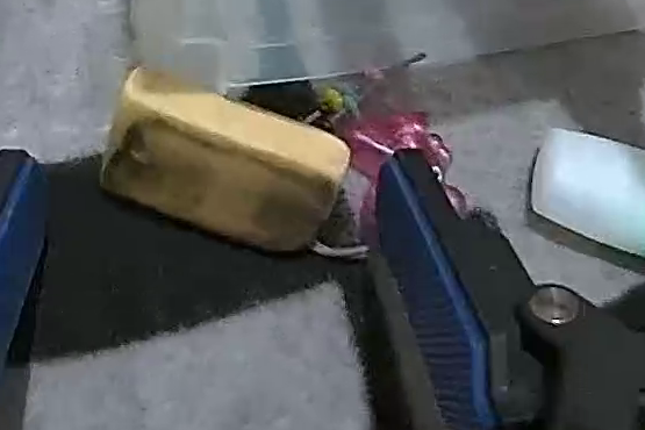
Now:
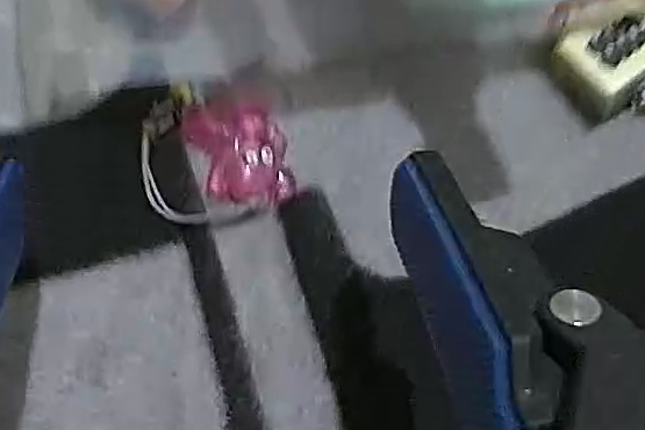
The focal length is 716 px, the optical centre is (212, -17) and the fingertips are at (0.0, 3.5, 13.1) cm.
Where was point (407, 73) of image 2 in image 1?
[567, 69]
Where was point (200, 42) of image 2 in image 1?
[352, 30]
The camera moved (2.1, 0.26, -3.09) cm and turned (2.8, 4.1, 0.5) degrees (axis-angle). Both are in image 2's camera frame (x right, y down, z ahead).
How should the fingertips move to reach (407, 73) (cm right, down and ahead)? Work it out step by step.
In image 1: (567, 69)
Lens distortion: too large to triangulate
Estimated depth ~ 19.2 cm
Right of the camera ~ 5.4 cm
Down from the camera ~ 2.5 cm
Offset = (right, down, depth) - fingertips = (5.4, 2.5, 19.2) - (0.0, 3.5, 13.1) = (5.4, -1.0, 6.1) cm
Would closing now pinch that exact spot? no
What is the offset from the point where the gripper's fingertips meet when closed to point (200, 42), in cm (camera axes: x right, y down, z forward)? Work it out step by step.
In image 1: (352, 30)
Lens distortion: small
Without the rotation = (352, 30) rotated by (-2.8, -4.1, -0.5) degrees = (300, 64)
Shift in x = 300 - 200 = 100 px
Pixels from centre = 300 - 212 = 88 px
Depth = (focal length * move right - pixels from centre * move ahead) / shift = (716 * 2.1 - 88 * (-3.09)) / 100 = (1503.6 - (-271.92)) / 100 = 1775.52 / 100 = 17.8 cm
Right of the camera = (x - centre x) * depth / focal length = (200 - 212) * 17.8 / 716 = -0.3 cm
Down from the camera = (y - centre y) * depth / focal length = (42 - (-17)) * 17.8 / 716 = 1.5 cm
Offset = (right, down, depth) - fingertips = (-0.3, 1.5, 17.8) - (0.0, 3.5, 13.1) = (-0.3, -2.0, 4.7) cm
Would closing now pinch that exact spot? no
